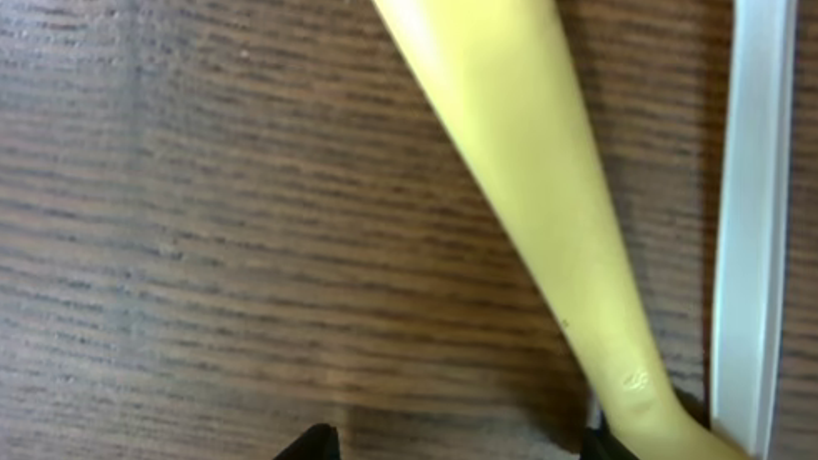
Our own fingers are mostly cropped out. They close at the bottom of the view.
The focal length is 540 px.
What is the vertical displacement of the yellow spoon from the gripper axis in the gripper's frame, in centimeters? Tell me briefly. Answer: It's 7.1 cm up.
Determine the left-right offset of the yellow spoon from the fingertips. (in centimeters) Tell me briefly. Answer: Should be 0.1 cm to the right.
